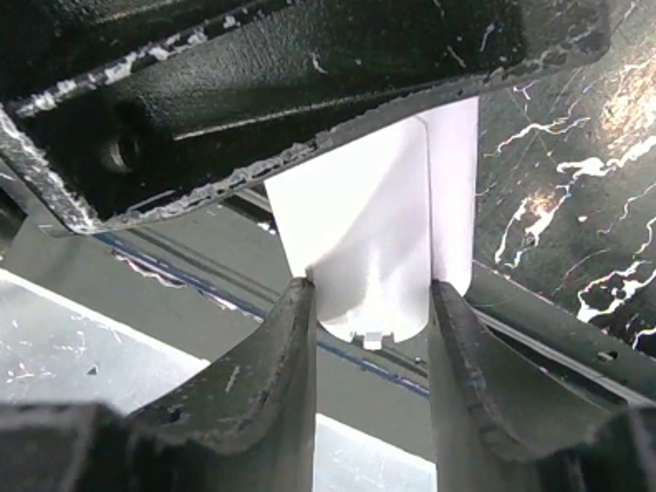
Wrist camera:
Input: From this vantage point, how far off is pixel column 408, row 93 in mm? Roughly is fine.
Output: Looks like 93 mm.
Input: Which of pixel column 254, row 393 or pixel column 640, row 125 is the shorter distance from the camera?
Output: It looks like pixel column 254, row 393 is nearer.
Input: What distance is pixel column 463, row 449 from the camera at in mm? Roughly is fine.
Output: Somewhere near 83 mm.
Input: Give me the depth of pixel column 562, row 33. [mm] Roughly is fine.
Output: 85 mm from the camera.
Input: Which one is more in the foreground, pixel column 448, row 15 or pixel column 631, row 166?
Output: Going with pixel column 448, row 15.
